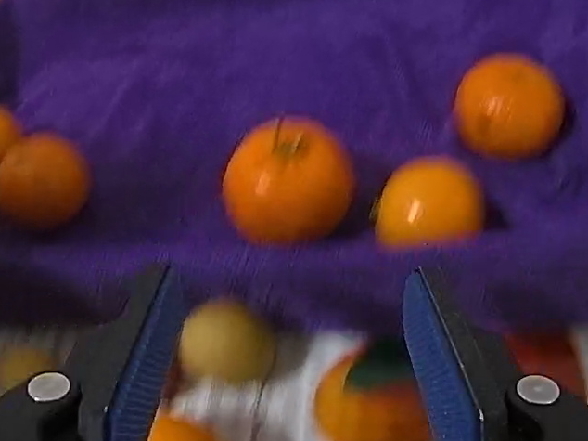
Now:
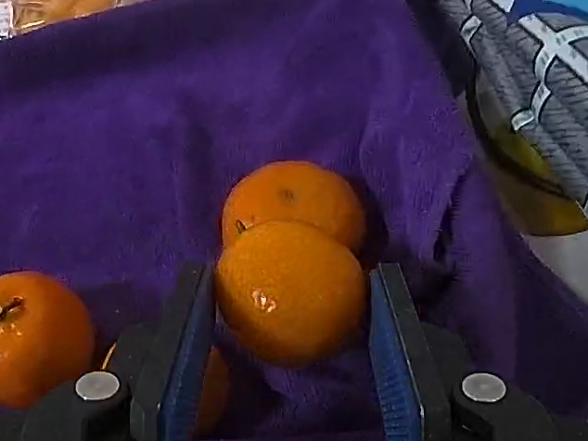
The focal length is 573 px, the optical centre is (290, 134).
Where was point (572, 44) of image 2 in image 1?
out of view
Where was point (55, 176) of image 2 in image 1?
[261, 72]
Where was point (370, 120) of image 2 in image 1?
[549, 43]
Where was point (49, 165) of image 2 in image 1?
[252, 63]
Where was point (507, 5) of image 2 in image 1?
out of view
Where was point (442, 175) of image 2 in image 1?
out of view
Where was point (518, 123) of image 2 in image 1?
out of view
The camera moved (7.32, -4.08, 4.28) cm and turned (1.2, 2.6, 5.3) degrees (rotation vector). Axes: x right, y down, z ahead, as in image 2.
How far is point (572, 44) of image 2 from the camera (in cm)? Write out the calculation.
Same point in image 1: out of view, so can't triangulate
Estimated depth ~ 15.2 cm
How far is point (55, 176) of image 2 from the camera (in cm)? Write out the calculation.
Same point in image 1: (261, 72)
Lens distortion: too large to triangulate
Estimated depth ~ 23.3 cm
